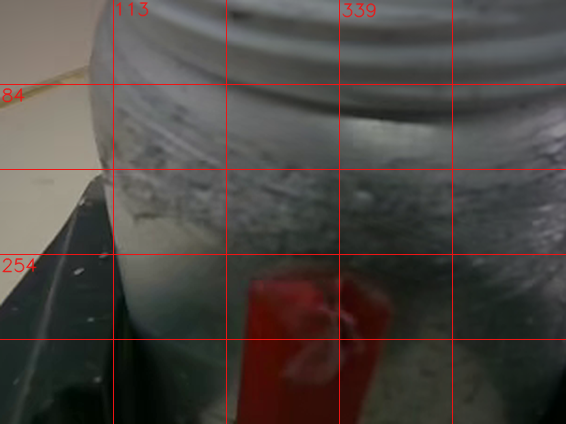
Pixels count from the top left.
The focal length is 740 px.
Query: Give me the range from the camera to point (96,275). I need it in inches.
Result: The picture puts point (96,275) at a depth of 2.7 in.
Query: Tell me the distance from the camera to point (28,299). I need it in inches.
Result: Along the camera's viewing axis, point (28,299) is 2.6 in out.
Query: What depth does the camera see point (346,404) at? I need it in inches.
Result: Looking through the camera, point (346,404) is about 2.3 in away.
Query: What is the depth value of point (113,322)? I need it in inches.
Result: Point (113,322) sits 2.5 in from the camera.
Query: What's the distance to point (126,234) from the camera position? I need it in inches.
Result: In camera coordinates, point (126,234) has a depth of 2.4 in.
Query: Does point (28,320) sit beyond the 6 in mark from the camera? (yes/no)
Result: no
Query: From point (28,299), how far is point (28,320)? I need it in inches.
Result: Point (28,299) and point (28,320) sit about 0.1 in from each other.
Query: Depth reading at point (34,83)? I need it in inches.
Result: The camera sees point (34,83) at a depth of 9.1 in.
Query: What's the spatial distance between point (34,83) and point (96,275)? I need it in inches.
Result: As the crow flies, point (34,83) to point (96,275) is 7.1 in.
